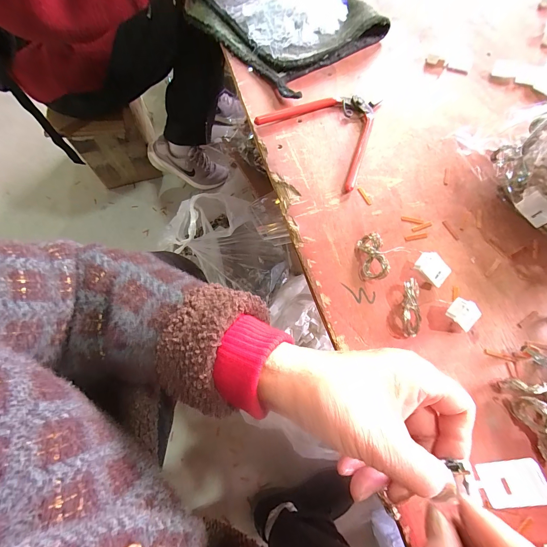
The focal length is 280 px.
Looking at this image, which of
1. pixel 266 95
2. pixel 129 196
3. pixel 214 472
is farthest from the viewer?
pixel 129 196

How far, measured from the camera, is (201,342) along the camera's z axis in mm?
174

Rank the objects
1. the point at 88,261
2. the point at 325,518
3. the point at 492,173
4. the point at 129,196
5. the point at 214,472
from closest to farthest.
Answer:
the point at 88,261 < the point at 492,173 < the point at 325,518 < the point at 214,472 < the point at 129,196

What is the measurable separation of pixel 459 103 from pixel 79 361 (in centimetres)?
49.2

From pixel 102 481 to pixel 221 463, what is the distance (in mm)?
587

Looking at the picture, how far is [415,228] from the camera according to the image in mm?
272

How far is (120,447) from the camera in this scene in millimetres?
185

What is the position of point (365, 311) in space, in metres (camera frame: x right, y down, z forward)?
(0.079, 0.033, 0.241)

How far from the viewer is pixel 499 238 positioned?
0.269m

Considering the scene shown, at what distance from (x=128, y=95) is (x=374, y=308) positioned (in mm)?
776

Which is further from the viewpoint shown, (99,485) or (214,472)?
(214,472)

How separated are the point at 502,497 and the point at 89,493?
0.215 m

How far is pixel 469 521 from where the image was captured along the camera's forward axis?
0.432 feet

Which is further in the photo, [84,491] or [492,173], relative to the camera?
[492,173]

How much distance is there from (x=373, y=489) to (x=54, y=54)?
2.794 ft

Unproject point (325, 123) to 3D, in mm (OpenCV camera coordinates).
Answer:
(61, -174, 327)

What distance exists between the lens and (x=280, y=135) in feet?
1.046

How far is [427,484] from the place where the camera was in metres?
0.135

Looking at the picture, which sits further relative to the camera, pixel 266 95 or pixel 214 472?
pixel 214 472

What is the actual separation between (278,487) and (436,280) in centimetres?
62.6

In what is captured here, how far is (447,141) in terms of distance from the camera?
0.324 m

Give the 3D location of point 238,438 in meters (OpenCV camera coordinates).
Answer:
(-0.082, 0.390, 0.661)

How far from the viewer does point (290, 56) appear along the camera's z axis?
1.165 feet
